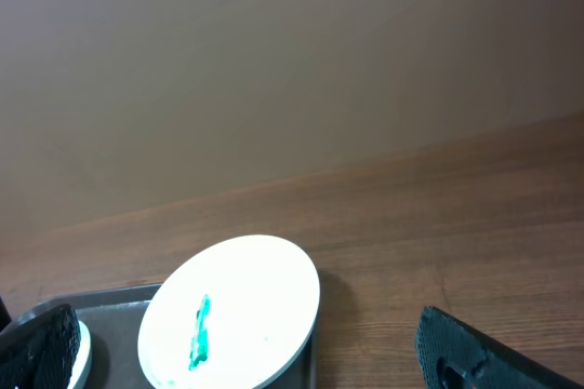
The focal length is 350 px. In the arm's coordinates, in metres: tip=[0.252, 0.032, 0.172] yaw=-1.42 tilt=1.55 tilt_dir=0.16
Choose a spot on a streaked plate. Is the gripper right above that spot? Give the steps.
Streaked plate: pixel (262, 275)
Spot straight below the gripper: below the image
Gap right in the image ≈ -0.038 m
Gap up in the image ≈ 0.231 m
Image right, in the arm's axes = (cos(yaw), sin(yaw)) = (cos(-1.42), sin(-1.42)) = (0.150, -0.989)
Image up, in the arm's axes = (-sin(yaw), cos(yaw)) = (0.989, 0.150)
Move = gap right * image right + gap up * image up = -0.038 * (0.150, -0.989) + 0.231 * (0.989, 0.150) = (0.223, 0.072) m
Goal = tip + move = (0.252, 0.032) + (0.223, 0.072) = (0.475, 0.104) m
Distance to move = sqrt(0.223^2 + 0.072^2) = 0.234 m
Lined up (within 0.02 m)? 0.234 >= 0.02, so no
